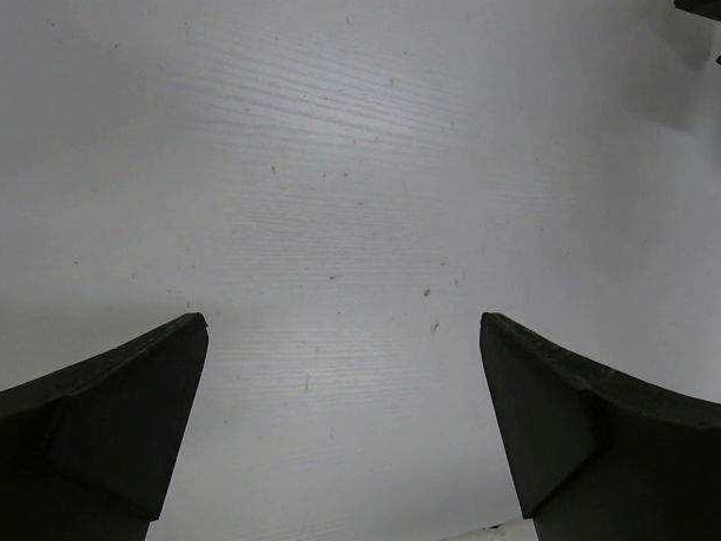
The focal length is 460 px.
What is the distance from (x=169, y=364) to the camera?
123 millimetres

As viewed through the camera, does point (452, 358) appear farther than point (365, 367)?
Yes

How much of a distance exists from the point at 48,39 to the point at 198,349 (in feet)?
0.549

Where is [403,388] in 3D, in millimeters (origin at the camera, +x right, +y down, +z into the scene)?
(30, 83, 323)

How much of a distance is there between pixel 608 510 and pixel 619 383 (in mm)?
23

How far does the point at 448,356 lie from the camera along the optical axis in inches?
13.14

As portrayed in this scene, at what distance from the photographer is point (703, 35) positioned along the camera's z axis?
37.7 cm

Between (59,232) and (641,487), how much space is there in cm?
24.8

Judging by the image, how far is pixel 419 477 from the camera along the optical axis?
0.346m

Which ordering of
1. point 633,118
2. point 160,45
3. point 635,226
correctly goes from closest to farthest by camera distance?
point 160,45, point 633,118, point 635,226

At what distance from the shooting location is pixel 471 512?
0.377 m

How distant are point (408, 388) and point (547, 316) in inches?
5.17

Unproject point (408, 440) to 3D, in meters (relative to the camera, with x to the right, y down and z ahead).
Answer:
(0.035, 0.123, 0.334)

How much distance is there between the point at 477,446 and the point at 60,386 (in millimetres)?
336

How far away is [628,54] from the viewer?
0.348 meters

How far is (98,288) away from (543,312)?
310 mm

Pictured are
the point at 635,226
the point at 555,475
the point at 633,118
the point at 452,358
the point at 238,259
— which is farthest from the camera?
the point at 635,226

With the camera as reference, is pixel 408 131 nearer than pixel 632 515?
No

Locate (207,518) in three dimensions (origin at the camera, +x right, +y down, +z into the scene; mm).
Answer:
(-95, 153, 282)

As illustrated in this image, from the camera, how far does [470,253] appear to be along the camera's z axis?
32.4 centimetres

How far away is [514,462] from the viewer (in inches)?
4.70

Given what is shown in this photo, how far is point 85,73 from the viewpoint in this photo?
0.213 meters

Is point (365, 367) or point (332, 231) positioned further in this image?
point (365, 367)
